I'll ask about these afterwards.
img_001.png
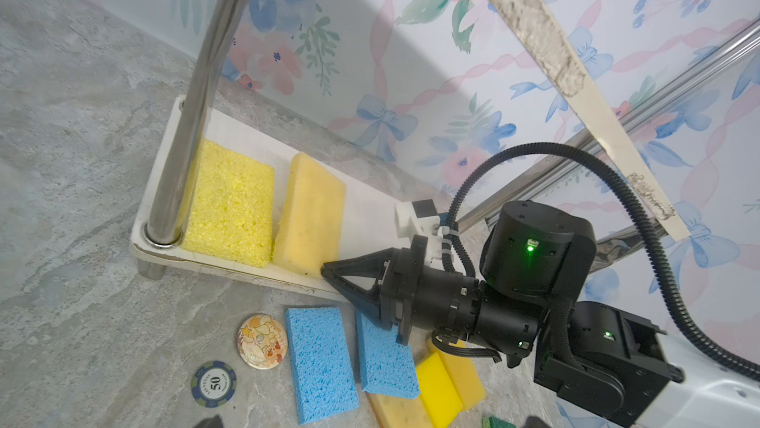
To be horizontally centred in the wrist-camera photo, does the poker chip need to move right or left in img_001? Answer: right
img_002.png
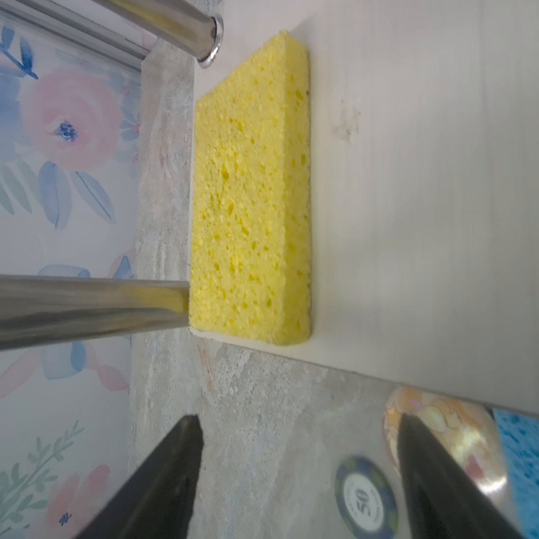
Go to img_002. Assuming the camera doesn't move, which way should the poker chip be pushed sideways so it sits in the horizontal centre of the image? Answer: left
